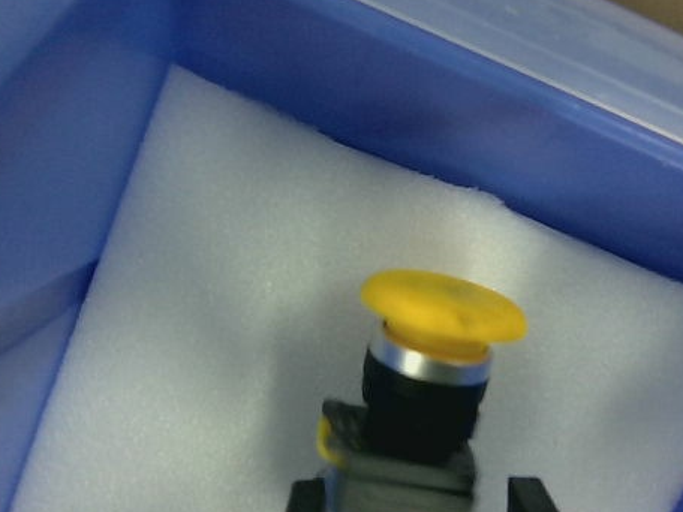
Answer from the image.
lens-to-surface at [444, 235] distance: 18.1 cm
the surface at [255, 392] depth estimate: 18.5 cm
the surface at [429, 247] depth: 18.1 cm
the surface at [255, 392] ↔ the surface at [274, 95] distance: 7.7 cm
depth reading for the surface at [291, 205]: 17.7 cm
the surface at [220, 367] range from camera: 18.3 cm
